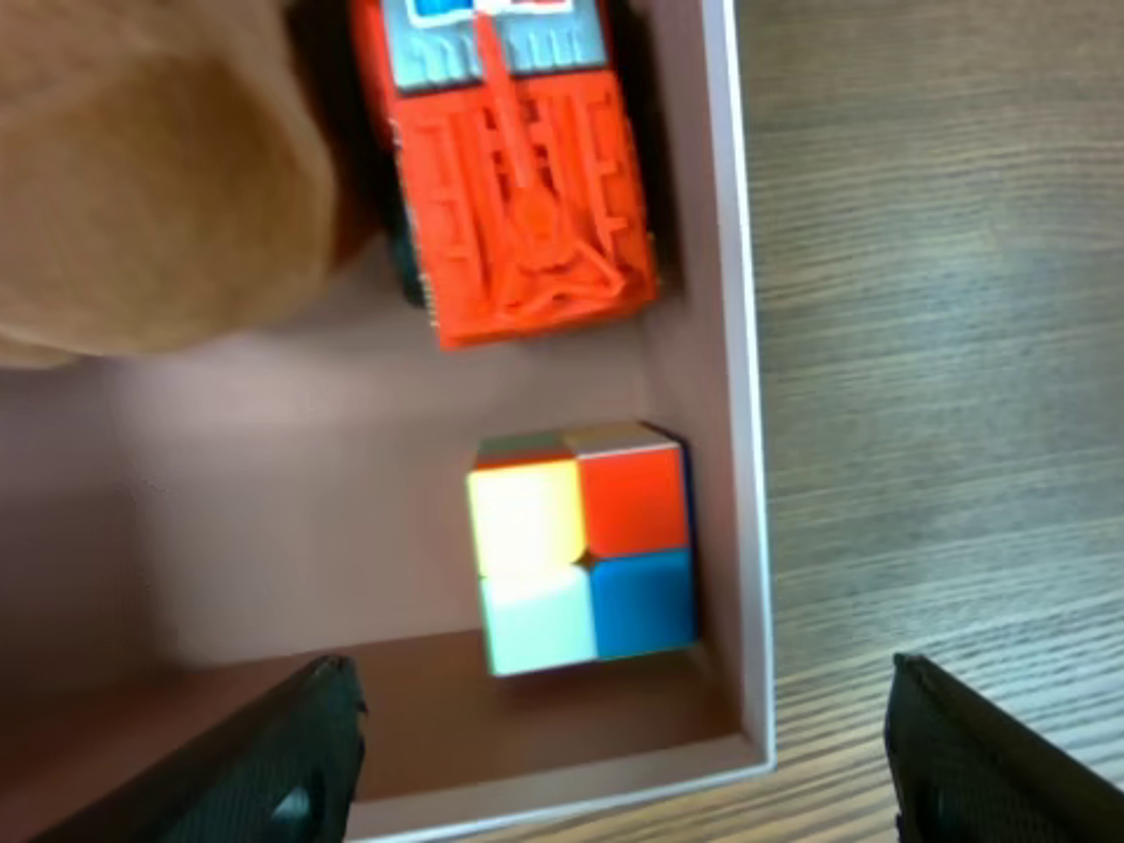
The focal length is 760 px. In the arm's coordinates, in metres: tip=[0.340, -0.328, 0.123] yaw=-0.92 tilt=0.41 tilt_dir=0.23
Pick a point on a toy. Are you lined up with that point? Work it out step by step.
Toy: at (577, 492)
Spot straight below the gripper: (561, 540)
Error right in the picture ≈ 0.003 m
Error up in the picture ≈ 0.011 m
Picture right, in the arm's axes = (cos(yaw), sin(yaw)) = (cos(-0.92), sin(-0.92)) = (0.606, -0.796)
Picture up, in the arm's axes = (-sin(yaw), cos(yaw)) = (0.796, 0.606)
Move = error right × picture right + error up × picture up = 0.003 × (0.606, -0.796) + 0.011 × (0.796, 0.606) = (0.011, 0.004) m
Goal = tip + move = (0.340, -0.328) + (0.011, 0.004) = (0.351, -0.324) m
Length of the move = √(0.011² + 0.004²) = 0.012 m
Lined up (within 0.02 m)? 0.012 < 0.02, so yes
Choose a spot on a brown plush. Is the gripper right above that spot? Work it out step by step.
Brown plush: at (108, 183)
Spot straight below the gripper: (561, 540)
Error right in the picture ≈ -0.079 m
Error up in the picture ≈ 0.070 m
Picture right, in the arm's axes = (cos(yaw), sin(yaw)) = (cos(-0.92), sin(-0.92)) = (0.606, -0.796)
Picture up, in the arm's axes = (-sin(yaw), cos(yaw)) = (0.796, 0.606)
Move = error right × picture right + error up × picture up = -0.079 × (0.606, -0.796) + 0.070 × (0.796, 0.606) = (0.008, 0.105) m
Goal = tip + move = (0.340, -0.328) + (0.008, 0.105) = (0.348, -0.223) m
Length of the move = √(0.008² + 0.105²) = 0.105 m
Lined up (within 0.02 m)? 0.105 ≥ 0.02, so no
